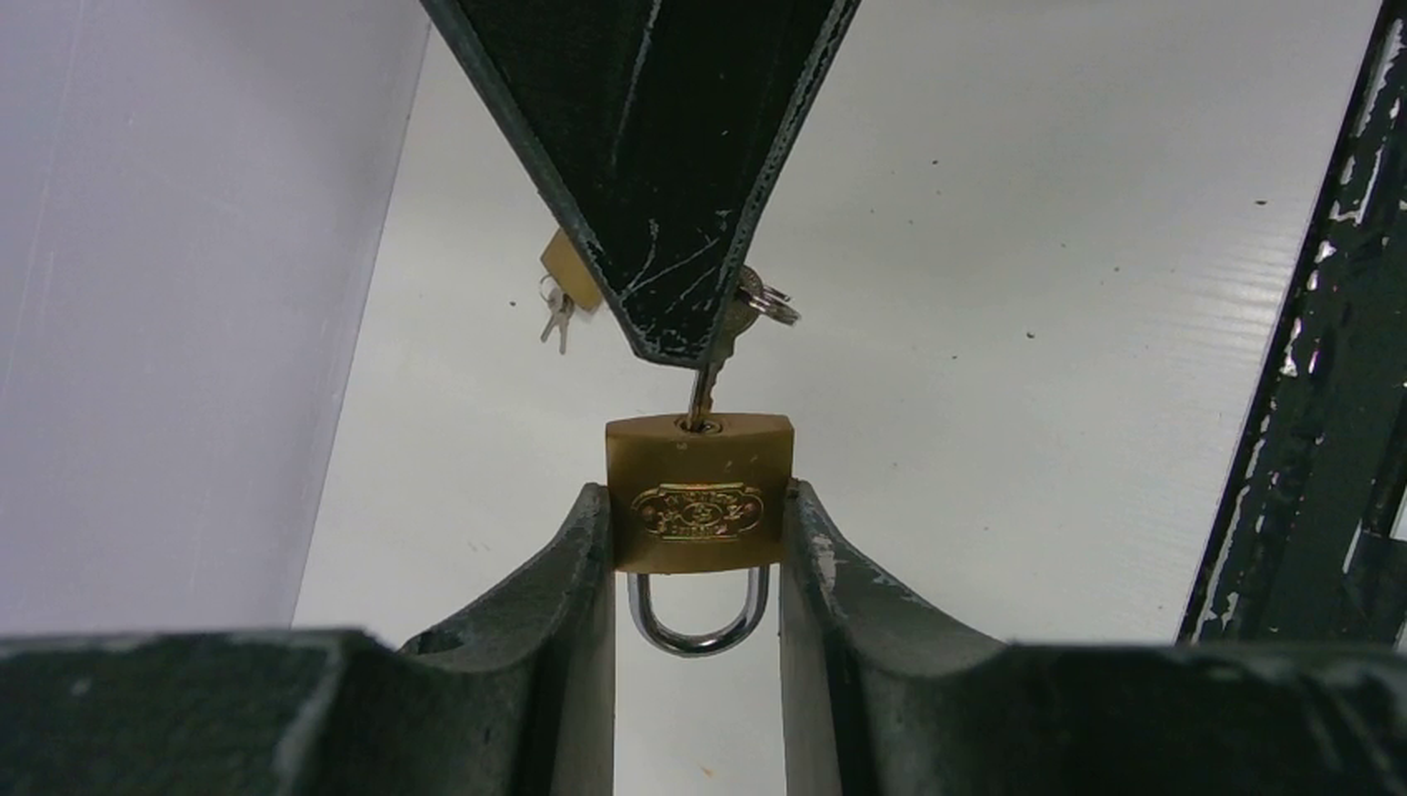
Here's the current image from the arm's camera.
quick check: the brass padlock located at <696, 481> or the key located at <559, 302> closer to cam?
The brass padlock.
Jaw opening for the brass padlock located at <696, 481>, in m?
0.034 meters.
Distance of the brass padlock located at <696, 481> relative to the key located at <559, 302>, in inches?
16.7 inches.
